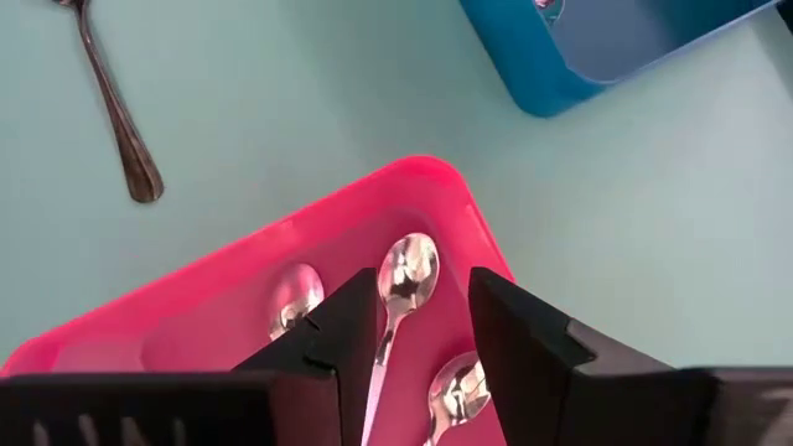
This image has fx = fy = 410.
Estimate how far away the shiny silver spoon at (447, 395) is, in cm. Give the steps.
Real size ≈ 2.6 cm
Edges: (435, 378), (466, 421)
Size in pixels = sqrt((466 - 435)^2 + (421 - 378)^2) = 53 px
Distance from the camera = focal length * real size / size in pixels = 410 * 2.6 / 53 = 20.1 cm
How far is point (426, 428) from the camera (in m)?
0.206
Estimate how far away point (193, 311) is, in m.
0.209
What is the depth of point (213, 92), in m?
0.223
